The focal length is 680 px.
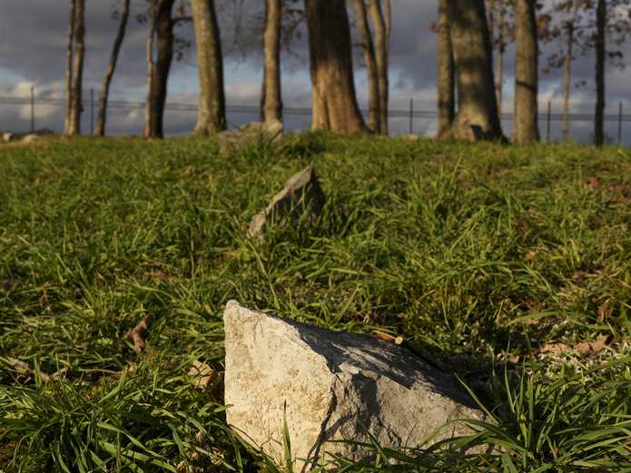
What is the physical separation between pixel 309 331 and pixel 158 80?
1652 centimetres

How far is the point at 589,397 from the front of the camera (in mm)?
2572

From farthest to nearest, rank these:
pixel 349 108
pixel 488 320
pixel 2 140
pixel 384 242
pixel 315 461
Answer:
pixel 2 140 > pixel 349 108 > pixel 384 242 > pixel 488 320 > pixel 315 461

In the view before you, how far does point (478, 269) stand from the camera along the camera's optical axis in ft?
12.2

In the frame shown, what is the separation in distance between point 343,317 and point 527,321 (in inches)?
36.7

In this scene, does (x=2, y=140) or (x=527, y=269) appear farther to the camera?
(x=2, y=140)

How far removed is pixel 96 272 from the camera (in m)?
4.12

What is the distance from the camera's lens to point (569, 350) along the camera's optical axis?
324cm

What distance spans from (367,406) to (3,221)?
4.11 m

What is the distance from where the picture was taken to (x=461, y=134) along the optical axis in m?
10.4

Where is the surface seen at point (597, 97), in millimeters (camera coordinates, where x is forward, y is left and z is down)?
(19940, -7871, -3882)

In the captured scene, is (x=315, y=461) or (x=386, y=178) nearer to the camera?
(x=315, y=461)

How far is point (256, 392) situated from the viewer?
92.7 inches

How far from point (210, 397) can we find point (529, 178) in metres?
4.03

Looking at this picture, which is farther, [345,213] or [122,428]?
[345,213]

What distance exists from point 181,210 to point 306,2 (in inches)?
307

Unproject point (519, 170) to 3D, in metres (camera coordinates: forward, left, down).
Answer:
(6.31, -1.82, -0.59)

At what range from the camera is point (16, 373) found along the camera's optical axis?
315 cm

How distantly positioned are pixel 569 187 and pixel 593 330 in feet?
7.07

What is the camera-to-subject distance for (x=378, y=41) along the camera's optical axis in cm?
2094

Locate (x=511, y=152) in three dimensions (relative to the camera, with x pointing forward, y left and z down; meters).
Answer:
(7.27, -2.01, -0.86)

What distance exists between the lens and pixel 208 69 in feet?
38.7

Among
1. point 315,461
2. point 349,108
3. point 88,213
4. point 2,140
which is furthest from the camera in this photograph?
point 2,140
